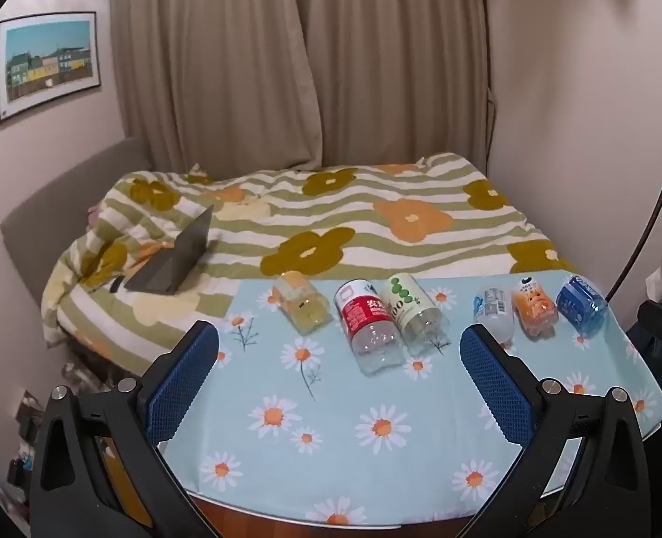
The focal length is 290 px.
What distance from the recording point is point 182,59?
1.149 m

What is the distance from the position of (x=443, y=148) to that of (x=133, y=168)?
1898 millimetres

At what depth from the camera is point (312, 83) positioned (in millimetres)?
1192

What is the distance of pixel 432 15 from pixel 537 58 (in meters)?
0.654

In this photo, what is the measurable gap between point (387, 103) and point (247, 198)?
904 millimetres

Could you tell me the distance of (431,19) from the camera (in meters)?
1.014

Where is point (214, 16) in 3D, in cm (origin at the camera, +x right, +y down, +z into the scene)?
(-66.1, -133.4, 99.9)

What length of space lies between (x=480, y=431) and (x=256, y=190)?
4.239 ft

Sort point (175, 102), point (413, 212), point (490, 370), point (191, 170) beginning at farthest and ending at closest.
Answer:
point (191, 170), point (175, 102), point (413, 212), point (490, 370)

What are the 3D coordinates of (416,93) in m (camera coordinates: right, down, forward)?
(0.476, -0.977, 1.339)

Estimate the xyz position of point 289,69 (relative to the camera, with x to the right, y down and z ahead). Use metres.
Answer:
(-0.215, -0.977, 1.165)

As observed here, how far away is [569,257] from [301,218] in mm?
1070

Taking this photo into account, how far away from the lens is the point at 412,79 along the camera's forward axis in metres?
1.286

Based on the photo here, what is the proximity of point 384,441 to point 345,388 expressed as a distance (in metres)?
0.091

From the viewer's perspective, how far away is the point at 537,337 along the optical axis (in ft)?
1.180

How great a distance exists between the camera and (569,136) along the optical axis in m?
0.690

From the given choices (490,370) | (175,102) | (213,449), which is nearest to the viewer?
(490,370)

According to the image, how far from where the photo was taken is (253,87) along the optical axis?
1262mm

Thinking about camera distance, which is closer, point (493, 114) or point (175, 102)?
point (493, 114)

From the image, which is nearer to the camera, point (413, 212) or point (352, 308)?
point (352, 308)

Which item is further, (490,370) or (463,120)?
(463,120)

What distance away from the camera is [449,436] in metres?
0.279

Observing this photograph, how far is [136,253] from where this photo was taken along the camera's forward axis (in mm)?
952
